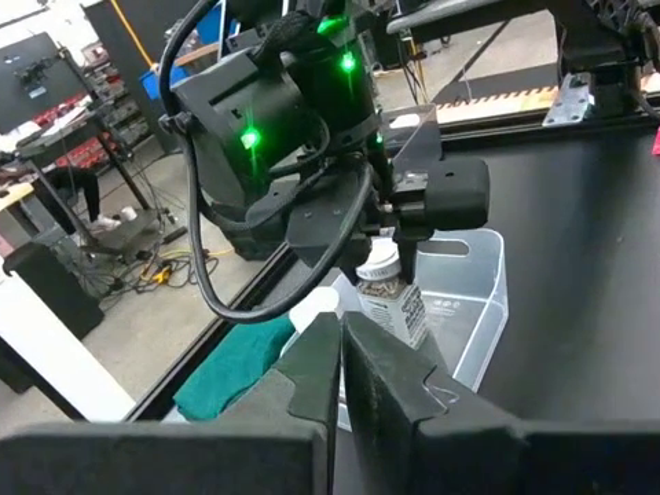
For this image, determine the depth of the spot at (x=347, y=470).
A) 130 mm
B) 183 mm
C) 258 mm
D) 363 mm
D
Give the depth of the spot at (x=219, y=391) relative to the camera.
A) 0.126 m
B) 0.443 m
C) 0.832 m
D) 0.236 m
B
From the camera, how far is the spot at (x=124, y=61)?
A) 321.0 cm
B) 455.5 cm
B
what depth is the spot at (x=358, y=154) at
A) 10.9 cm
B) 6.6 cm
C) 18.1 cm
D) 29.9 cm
D
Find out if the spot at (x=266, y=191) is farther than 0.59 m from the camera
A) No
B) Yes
A
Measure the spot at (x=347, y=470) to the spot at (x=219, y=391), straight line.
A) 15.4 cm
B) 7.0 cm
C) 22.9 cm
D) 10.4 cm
A
